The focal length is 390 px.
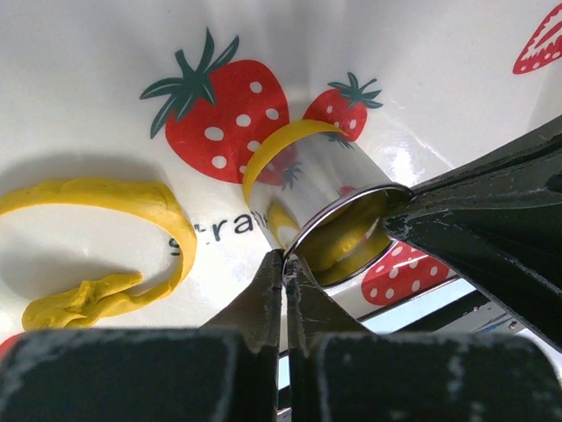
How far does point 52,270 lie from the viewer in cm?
15.0

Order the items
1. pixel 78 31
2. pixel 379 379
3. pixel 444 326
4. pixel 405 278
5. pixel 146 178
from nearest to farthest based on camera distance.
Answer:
pixel 379 379 < pixel 78 31 < pixel 146 178 < pixel 405 278 < pixel 444 326

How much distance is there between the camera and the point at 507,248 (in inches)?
4.73

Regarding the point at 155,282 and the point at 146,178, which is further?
the point at 155,282

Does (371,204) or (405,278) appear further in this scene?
(405,278)

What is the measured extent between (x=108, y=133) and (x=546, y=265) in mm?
144

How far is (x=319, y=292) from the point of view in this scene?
0.102 metres

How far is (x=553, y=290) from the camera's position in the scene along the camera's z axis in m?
0.112

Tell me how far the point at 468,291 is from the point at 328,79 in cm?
27.1

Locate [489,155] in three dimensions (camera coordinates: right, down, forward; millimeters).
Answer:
(68, -18, 124)

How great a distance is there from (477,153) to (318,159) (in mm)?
123

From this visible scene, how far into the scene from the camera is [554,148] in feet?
0.328

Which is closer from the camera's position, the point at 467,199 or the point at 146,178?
the point at 467,199

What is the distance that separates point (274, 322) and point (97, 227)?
0.308 feet

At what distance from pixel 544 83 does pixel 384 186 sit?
140 millimetres

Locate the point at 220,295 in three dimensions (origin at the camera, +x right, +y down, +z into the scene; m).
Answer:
(-0.031, 0.043, 0.199)

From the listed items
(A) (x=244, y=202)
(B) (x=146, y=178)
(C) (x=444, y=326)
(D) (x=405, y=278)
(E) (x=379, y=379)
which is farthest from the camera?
(C) (x=444, y=326)

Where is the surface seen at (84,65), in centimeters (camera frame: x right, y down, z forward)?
(-5.8, -4.3, 11.4)

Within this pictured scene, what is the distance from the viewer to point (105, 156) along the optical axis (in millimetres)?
133

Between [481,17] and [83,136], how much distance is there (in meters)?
0.164

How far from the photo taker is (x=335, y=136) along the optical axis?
15.5 cm

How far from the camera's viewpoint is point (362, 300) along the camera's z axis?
251mm

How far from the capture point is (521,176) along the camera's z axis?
0.335ft
